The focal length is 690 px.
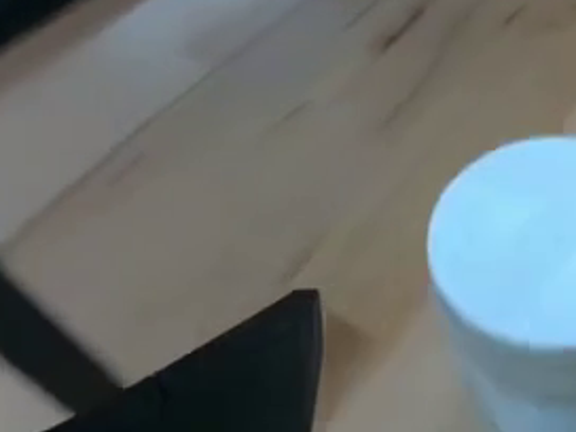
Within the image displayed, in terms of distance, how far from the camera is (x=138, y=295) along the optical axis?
22.1cm

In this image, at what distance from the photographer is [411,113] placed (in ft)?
0.79

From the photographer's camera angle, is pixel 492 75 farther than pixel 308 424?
Yes

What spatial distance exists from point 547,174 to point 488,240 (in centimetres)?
1.6

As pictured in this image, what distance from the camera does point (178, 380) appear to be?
7.8 centimetres

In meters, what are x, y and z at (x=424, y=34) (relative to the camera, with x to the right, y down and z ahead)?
(0.054, -0.071, 0.264)

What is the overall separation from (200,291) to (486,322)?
134 millimetres

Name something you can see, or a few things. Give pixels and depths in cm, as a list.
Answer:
- white medicine bottle (555,320): 9.0 cm

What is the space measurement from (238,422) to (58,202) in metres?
0.19

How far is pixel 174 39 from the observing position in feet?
0.98

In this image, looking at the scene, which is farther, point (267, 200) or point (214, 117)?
point (214, 117)

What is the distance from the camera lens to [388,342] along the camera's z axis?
0.19 m

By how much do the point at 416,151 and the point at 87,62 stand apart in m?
0.15

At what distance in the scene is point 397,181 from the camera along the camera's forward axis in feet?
0.73

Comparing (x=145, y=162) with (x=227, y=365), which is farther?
(x=145, y=162)

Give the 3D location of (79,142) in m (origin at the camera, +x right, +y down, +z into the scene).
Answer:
(-0.074, -0.027, 0.271)

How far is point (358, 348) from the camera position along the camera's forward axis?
189 mm

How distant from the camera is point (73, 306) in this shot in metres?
0.23
